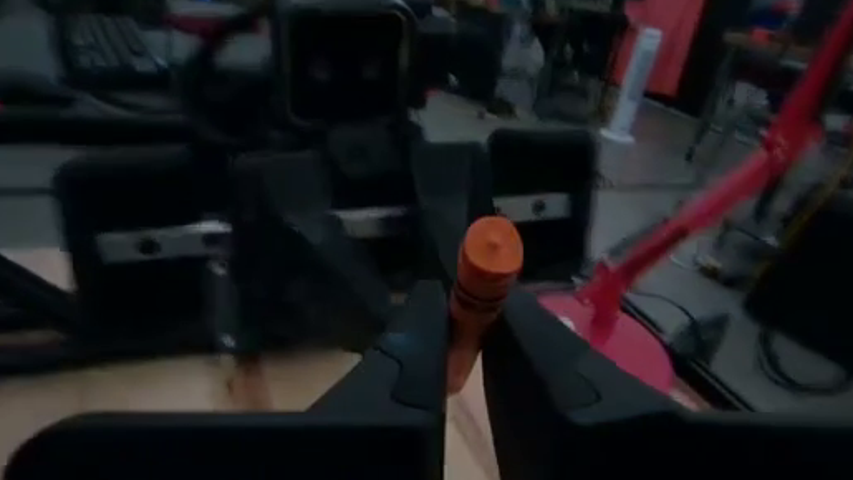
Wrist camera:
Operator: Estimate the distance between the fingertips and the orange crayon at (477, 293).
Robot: roughly 2.5 cm
